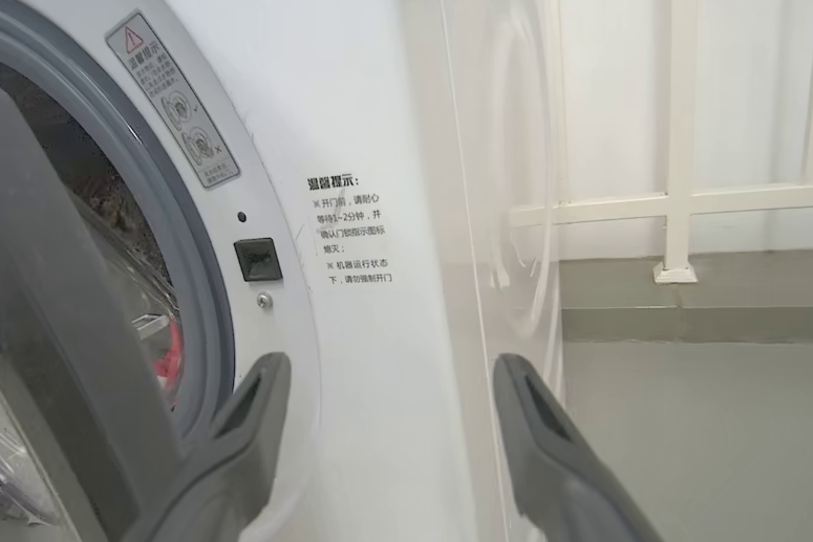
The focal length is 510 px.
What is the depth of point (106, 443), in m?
0.151
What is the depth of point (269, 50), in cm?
18.6
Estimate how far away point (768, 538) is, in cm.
52.4
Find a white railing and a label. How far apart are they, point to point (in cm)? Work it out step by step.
White railing: pixel (685, 202), depth: about 86.9 cm
Label: pixel (135, 42), depth: about 22.5 cm
Offset across the image: about 64.9 cm
Depth offset = 86.9 - 22.5 = 64.4 cm
Distance = sqrt(offset across the image^2 + depth offset^2) = sqrt(64.9^2 + 64.4^2) = 91.4 cm
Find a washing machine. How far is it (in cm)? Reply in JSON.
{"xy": [265, 68], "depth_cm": 18.9}
